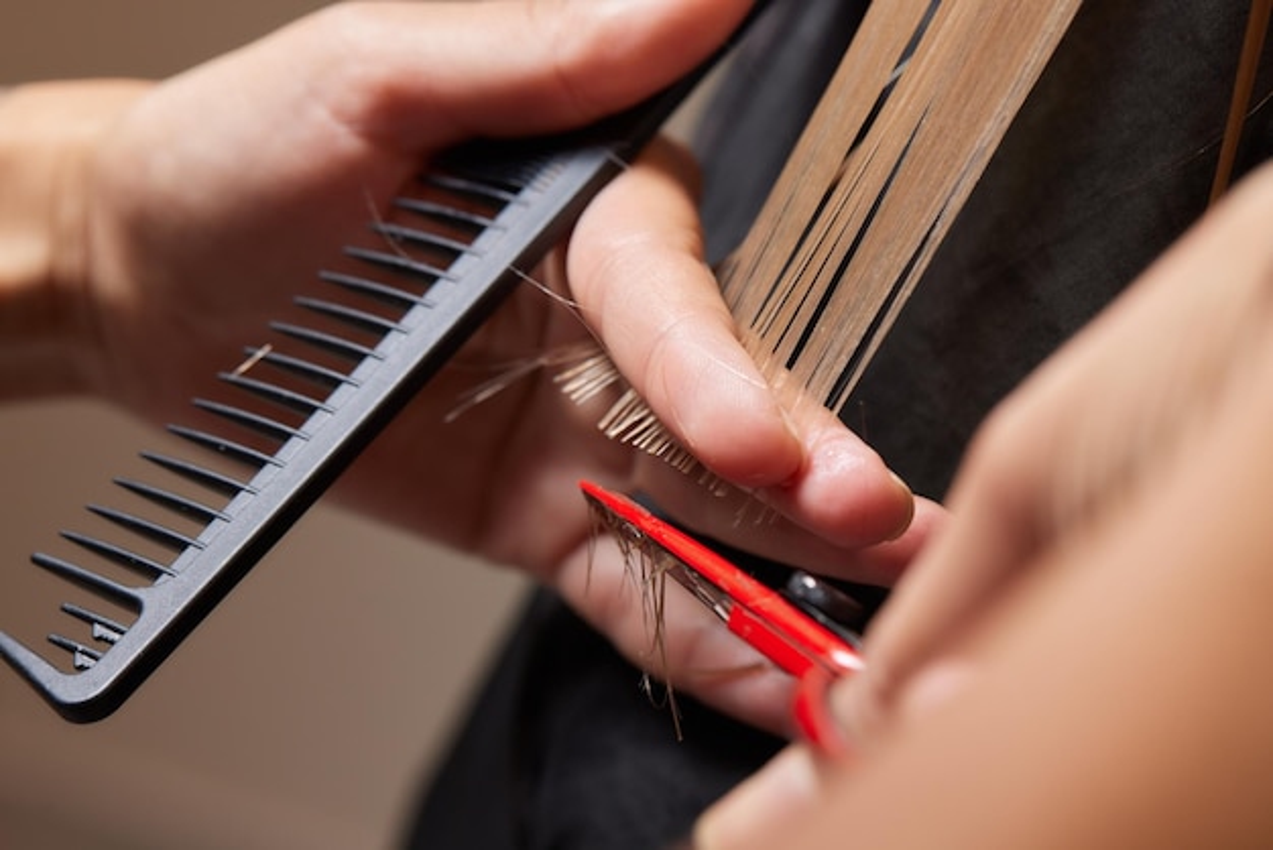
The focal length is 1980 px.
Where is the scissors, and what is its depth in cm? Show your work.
Pixel: (757, 611)
Edge pixels: (584, 480), (846, 745)
Apparent size = √((846 − 584)² + (745 − 480)²) = 373 px
Actual size ≈ 6.2 cm
Distance from the camera = focal length × actual size ÷ apparent size = 1980 × 6.2 ÷ 373 = 32.9 cm
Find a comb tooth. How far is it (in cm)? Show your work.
Pixel: (224, 446)
Edge pixels: (169, 428), (281, 464)
Apparent size = √((281 − 169)² + (464 − 428)²) = 118 px
Actual size ≈ 2.4 cm
Distance from the camera = focal length × actual size ÷ apparent size = 1980 × 2.4 ÷ 118 = 40.3 cm
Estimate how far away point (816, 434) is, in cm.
34.6
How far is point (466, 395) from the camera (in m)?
0.484
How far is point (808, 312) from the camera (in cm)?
36.2
